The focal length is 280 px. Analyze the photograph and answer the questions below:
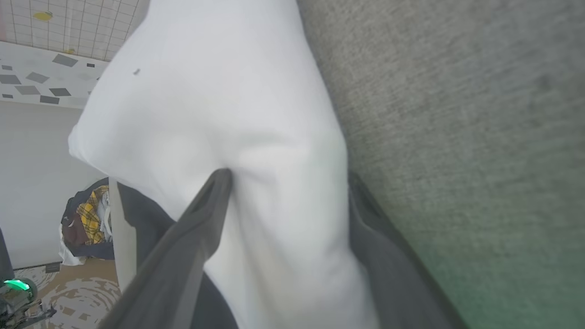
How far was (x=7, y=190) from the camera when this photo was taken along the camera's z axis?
1.398 meters

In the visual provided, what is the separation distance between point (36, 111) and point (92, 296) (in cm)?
114.2

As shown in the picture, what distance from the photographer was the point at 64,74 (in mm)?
1097

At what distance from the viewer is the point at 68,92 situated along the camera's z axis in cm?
123.1

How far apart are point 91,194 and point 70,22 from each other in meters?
0.816

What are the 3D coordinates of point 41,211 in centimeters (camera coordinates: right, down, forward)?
(-147.3, 27.7, 149.6)

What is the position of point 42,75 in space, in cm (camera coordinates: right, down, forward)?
(-107.6, -38.0, 107.3)

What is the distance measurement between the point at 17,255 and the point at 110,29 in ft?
4.537

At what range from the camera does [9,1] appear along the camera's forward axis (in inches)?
28.28

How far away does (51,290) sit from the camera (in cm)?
126.8

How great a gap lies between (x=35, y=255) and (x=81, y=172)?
52.7 centimetres

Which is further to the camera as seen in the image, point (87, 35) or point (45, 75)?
point (45, 75)

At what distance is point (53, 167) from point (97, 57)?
3.162 ft

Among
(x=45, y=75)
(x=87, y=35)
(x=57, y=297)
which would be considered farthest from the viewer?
(x=57, y=297)

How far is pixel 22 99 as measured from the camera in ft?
3.850

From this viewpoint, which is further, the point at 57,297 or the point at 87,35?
the point at 57,297

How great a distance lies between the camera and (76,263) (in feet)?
4.296

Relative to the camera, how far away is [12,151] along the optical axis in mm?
1434

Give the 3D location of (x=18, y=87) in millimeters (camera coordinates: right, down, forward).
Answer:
(-1234, -345, 1112)

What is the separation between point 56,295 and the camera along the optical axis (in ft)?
4.198

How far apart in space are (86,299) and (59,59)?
3.903ft

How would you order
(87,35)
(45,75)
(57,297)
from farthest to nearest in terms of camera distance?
(57,297), (45,75), (87,35)
